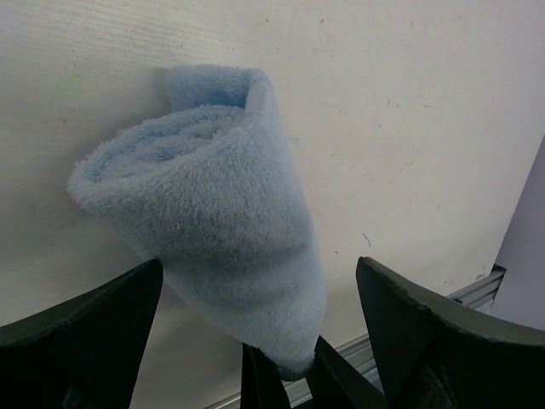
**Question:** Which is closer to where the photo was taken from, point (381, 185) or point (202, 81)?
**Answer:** point (202, 81)

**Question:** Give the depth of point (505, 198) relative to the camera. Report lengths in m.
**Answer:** 0.551 meters

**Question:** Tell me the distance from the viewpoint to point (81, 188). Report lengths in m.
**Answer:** 0.117 meters

